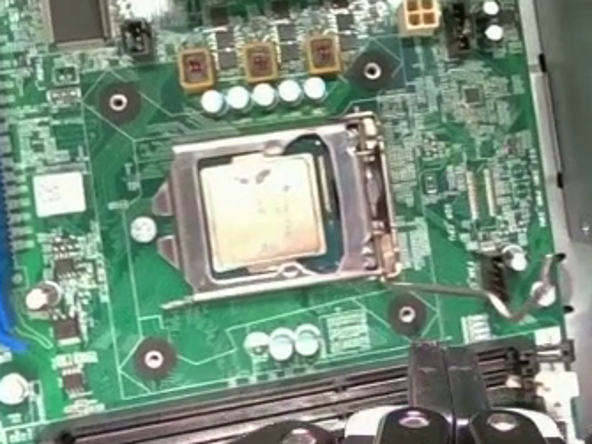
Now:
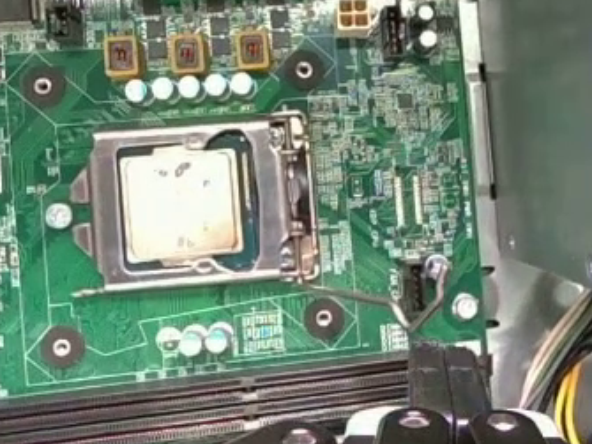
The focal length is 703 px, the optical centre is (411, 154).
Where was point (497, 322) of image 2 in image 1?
[572, 308]
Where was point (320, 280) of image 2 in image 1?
[402, 277]
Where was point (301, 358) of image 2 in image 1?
[387, 355]
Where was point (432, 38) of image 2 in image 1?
[497, 32]
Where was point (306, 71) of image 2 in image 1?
[374, 72]
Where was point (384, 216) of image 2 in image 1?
[458, 210]
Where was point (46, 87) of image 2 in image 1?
[122, 103]
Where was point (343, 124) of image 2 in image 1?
[414, 122]
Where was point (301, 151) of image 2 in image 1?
[376, 151]
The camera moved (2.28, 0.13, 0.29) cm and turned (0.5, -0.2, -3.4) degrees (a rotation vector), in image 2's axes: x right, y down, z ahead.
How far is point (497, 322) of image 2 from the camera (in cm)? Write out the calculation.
In image 1: (572, 308)
Lens distortion: small
Without the rotation = (572, 308) rotated by (-0.5, 0.2, 3.4) degrees = (565, 324)
Disparity in x = 565 - 497 = 68 px
Pixels from centre = 565 - 411 = 154 px
Depth = (focal length * move right - pixels from centre * move ahead) / disparity = (703 * 2.28 - 154 * 0.29) / 68 = (1602.84 - 44.66) / 68 = 1558.18 / 68 = 22.9 cm
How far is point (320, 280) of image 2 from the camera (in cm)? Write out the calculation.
In image 1: (402, 277)
Lens distortion: small
Without the rotation = (402, 277) rotated by (-0.5, 0.2, 3.4) degrees = (397, 283)
Disparity in x = 397 - 320 = 77 px
Pixels from centre = 397 - 411 = -14 px
Depth = (focal length * move right - pixels from centre * move ahead) / disparity = (703 * 2.28 - (-14) * 0.29) / 77 = (1602.84 - (-4.06)) / 77 = 1606.9 / 77 = 20.9 cm
